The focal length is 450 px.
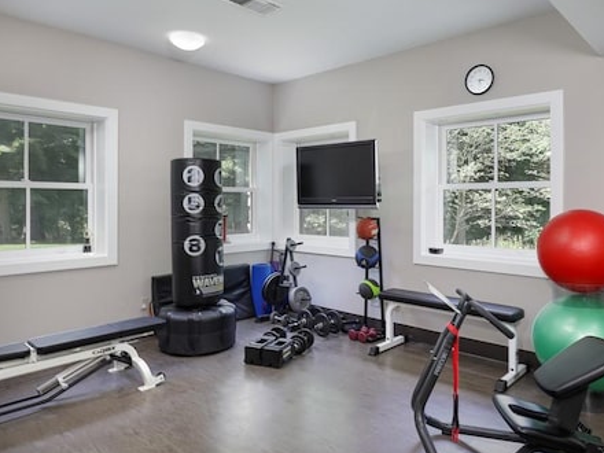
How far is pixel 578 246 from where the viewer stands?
2.76 m

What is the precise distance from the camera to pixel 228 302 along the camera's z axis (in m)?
4.82

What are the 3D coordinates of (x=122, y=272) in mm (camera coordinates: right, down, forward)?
(-1721, 435, 4522)

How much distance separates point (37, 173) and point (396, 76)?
11.4ft

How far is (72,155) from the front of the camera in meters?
4.38

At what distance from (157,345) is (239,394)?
58.0 inches

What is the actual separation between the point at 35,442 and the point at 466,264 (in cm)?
334

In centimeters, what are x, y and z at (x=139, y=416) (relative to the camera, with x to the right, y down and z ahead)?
(-101, 119, 299)

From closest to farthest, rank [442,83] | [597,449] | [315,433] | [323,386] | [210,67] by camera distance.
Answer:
[597,449] → [315,433] → [323,386] → [442,83] → [210,67]

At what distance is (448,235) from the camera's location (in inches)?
173

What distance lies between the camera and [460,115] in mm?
4011

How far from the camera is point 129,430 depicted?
282 centimetres

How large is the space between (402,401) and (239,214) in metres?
3.27

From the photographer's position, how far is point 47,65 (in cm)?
394

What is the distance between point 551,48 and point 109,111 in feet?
12.8

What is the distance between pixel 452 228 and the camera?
4343 millimetres

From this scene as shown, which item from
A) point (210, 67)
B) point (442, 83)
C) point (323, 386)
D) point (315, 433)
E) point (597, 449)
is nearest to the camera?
point (597, 449)

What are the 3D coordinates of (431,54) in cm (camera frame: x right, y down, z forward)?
(123, -164, 416)

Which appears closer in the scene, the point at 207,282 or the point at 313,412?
the point at 313,412

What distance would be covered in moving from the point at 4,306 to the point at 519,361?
4.17 metres

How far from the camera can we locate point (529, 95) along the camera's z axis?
355 centimetres

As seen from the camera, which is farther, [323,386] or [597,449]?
[323,386]
